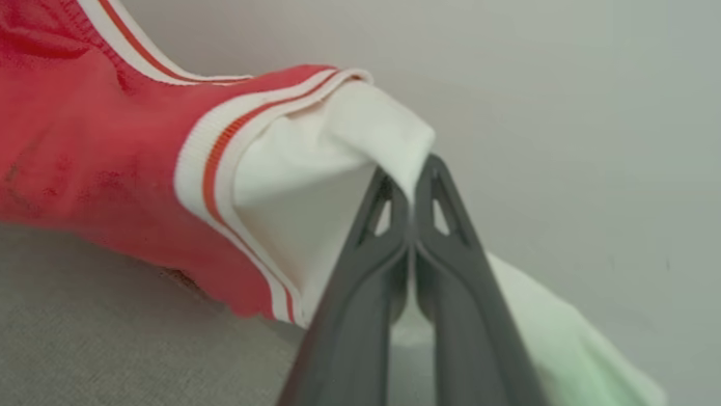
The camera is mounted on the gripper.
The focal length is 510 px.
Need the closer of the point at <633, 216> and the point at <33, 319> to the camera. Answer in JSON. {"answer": "point at <33, 319>"}
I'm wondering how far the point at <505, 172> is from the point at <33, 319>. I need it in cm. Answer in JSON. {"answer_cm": 27.8}
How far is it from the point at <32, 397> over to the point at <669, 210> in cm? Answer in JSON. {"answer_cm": 35.8}
